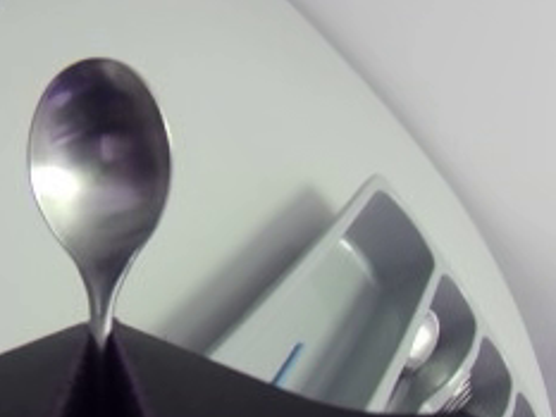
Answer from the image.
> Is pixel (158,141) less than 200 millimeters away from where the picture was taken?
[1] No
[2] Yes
2
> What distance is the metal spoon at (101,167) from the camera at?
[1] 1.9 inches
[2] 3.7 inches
2
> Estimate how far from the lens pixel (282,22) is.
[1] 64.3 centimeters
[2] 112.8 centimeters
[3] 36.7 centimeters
1
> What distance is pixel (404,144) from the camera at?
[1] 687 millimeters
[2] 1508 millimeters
1
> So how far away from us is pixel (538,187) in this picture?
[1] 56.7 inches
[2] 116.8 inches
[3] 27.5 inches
3
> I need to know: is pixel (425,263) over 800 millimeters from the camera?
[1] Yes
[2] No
2
